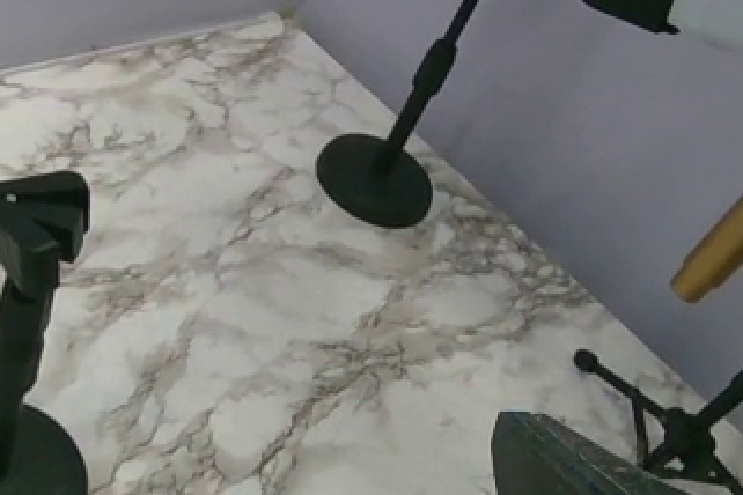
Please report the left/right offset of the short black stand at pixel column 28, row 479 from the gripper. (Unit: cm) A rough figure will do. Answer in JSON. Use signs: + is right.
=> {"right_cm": -13}
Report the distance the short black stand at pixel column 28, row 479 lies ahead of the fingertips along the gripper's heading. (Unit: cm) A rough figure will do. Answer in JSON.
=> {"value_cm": 18}
